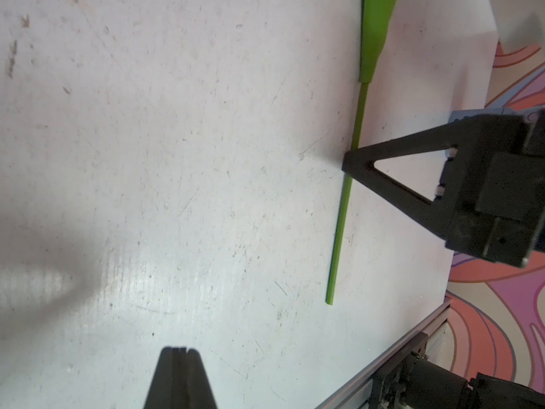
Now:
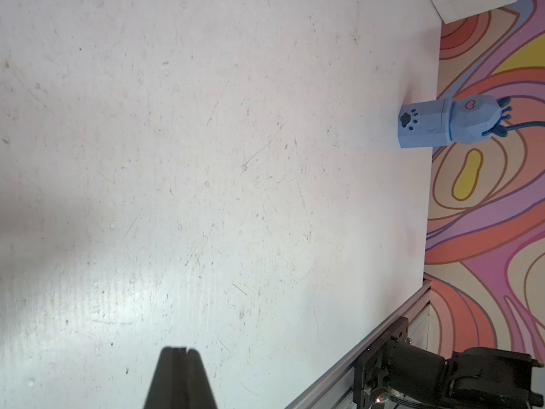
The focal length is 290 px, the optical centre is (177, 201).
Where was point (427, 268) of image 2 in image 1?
[450, 285]
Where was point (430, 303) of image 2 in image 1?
[447, 321]
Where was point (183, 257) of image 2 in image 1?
[231, 247]
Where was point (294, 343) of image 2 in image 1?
[324, 349]
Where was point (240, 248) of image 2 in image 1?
[286, 244]
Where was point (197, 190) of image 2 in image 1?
[254, 175]
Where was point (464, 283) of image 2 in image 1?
[488, 305]
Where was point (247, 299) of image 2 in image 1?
[286, 300]
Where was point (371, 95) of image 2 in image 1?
[426, 95]
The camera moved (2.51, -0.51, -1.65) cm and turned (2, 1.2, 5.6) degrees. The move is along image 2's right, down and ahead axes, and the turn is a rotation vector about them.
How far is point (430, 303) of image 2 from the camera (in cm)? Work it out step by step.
Same point in image 1: (447, 321)
Lens distortion: small, but non-square pixels can throw off triangulation
Depth by eye ≈ 61.2 cm
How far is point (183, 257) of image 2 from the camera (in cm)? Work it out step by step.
Same point in image 1: (231, 247)
Lens distortion: small
Corrected for the turn = (231, 247) rotated by (-2, -1.2, -5.6) degrees = (230, 252)
Shift in x = 230 − 183 = 47 px
Pixels from centre = 230 − 177 = 53 px
Depth = (focal length × move right − pixels from centre × move ahead) / shift = (290 × 2.51 − 53 × (-1.65)) / 47 = (727.9 − (-87.45)) / 47 = 815.35 / 47 = 17.3 cm
